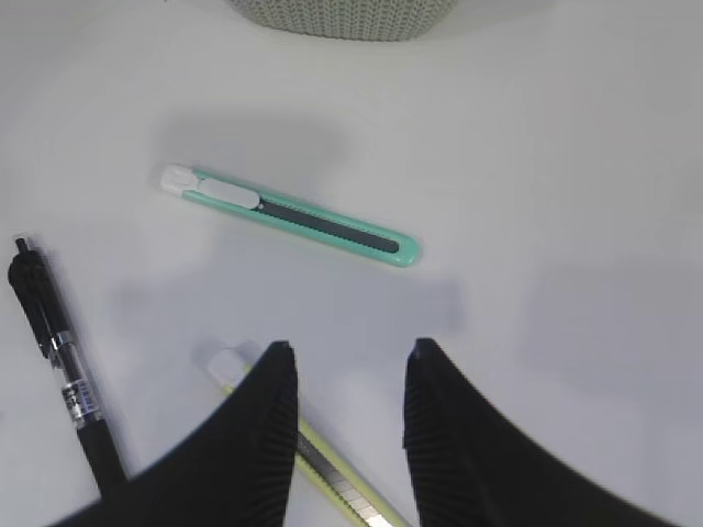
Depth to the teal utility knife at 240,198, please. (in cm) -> 25.8 centimeters.
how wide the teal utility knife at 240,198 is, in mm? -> 16 millimeters.
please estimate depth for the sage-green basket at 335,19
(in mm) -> 272 millimeters.
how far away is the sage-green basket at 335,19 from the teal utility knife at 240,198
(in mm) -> 103 millimeters.
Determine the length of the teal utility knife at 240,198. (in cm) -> 12.9 centimeters.
